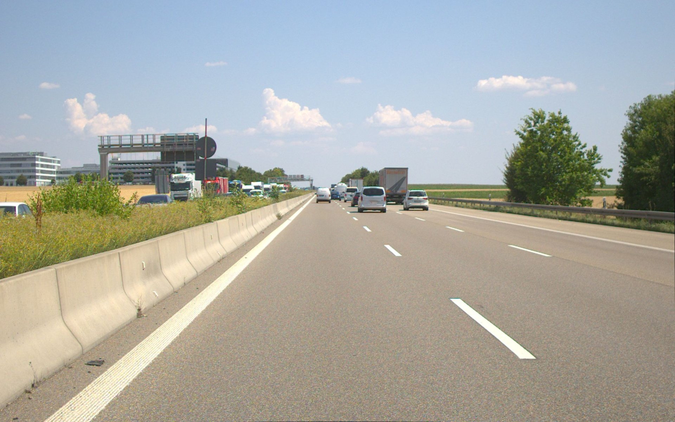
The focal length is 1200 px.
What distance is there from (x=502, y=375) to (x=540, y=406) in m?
1.50

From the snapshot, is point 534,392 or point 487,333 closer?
point 534,392

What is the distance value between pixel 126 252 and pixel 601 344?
5802mm

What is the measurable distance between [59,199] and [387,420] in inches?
543

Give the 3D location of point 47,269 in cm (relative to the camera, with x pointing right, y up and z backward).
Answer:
(-273, -59, -1144)

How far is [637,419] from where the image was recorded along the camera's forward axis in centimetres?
825

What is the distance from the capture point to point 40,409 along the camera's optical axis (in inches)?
333

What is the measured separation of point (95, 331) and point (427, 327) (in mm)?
4067

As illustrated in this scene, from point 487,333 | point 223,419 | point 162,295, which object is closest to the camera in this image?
point 223,419

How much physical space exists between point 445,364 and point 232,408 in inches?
113

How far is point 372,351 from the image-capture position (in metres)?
11.7

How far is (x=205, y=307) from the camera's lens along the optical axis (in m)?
15.9

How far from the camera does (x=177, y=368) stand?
10.6m

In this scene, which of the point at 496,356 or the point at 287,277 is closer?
the point at 496,356

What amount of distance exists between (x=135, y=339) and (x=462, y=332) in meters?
3.66

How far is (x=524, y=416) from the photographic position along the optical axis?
27.3 feet

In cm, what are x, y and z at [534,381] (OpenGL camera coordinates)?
(163, -143, -989)

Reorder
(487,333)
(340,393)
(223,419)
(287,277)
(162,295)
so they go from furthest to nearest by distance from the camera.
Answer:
1. (287,277)
2. (162,295)
3. (487,333)
4. (340,393)
5. (223,419)

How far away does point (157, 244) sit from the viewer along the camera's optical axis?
55.9ft

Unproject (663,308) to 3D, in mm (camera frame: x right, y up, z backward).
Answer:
(4377, -1351, -16044)

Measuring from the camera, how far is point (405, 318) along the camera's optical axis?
14.8m

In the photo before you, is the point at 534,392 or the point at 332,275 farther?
the point at 332,275

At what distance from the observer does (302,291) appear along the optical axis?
61.0ft
